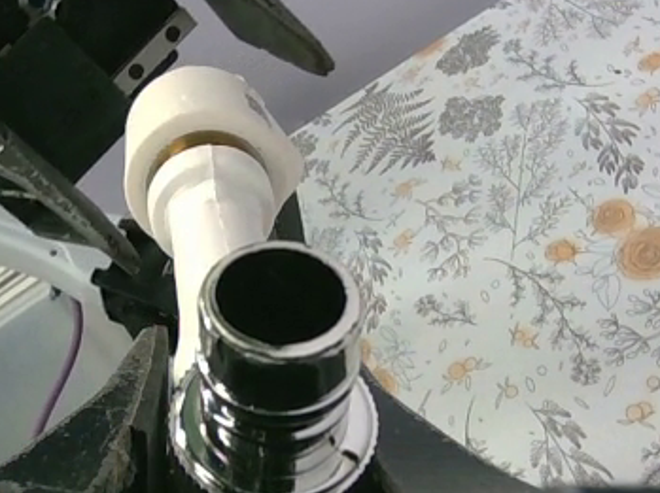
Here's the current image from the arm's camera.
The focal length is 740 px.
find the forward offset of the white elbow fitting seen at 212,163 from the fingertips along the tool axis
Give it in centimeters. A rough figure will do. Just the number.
3
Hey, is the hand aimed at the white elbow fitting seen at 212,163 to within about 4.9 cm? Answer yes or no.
Yes.
